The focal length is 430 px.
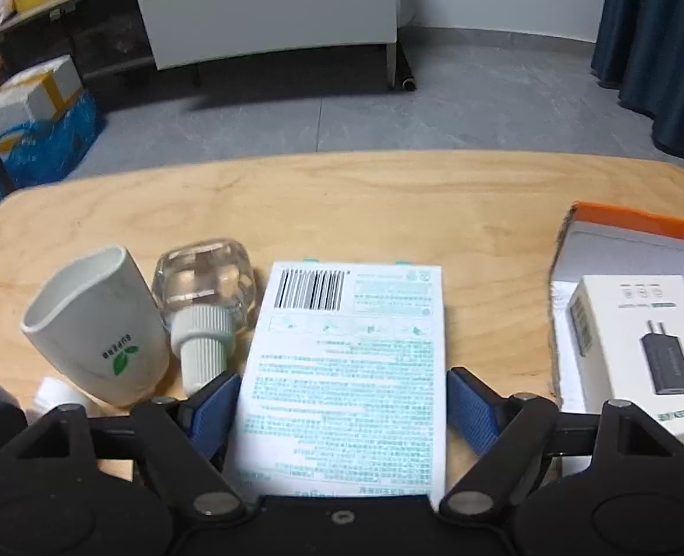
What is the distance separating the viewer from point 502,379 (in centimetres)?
17.0

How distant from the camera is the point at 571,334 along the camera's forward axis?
176 millimetres

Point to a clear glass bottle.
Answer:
(206, 290)

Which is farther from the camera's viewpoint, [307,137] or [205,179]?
[307,137]

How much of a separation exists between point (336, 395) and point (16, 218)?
305 millimetres

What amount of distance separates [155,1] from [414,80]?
2.329ft

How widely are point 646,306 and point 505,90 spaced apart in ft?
3.842

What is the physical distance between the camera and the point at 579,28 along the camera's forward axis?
3.993 ft

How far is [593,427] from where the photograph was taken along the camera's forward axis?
83mm

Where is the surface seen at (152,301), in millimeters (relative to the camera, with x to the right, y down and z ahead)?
(-76, 9, 164)

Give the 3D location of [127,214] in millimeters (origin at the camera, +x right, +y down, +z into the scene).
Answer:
(-140, -41, 260)

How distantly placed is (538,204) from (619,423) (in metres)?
0.187

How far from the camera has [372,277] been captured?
0.168 m

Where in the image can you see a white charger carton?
(644, 343)

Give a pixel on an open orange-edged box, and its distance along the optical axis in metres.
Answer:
(650, 237), 0.161 metres

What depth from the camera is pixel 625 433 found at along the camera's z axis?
0.074m

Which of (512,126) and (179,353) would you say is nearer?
(179,353)

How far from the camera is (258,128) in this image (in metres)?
1.041

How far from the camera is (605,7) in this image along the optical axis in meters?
1.008

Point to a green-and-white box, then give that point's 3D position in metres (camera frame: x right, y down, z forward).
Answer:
(346,366), at (0.002, 0.029, 0.143)

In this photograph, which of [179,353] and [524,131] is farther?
[524,131]
